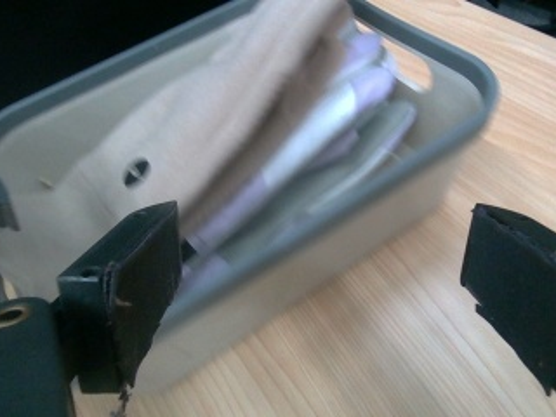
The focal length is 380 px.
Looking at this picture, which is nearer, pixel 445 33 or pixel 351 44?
pixel 351 44

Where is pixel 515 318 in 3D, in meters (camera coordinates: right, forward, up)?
(0.051, 0.080, -0.024)

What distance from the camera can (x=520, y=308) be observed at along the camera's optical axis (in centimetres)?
7.8

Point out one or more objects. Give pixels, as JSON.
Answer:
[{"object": "beige packet", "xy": [204, 131]}]

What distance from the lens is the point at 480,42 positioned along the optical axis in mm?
340

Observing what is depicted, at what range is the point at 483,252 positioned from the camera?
88mm

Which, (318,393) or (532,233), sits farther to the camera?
(318,393)

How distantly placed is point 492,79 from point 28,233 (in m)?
0.267

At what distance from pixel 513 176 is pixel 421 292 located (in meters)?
0.111

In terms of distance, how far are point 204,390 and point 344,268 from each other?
107 mm

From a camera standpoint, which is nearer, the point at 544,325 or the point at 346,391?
the point at 544,325

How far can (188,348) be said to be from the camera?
18.6 centimetres

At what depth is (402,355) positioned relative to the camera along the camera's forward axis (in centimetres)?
20.5

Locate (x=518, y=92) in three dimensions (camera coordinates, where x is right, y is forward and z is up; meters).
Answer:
(0.193, 0.298, 0.093)

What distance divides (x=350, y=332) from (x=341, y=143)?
0.109m

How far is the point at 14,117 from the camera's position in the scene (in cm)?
24.8

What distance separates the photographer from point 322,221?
16.0cm

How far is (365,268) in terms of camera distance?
0.777ft
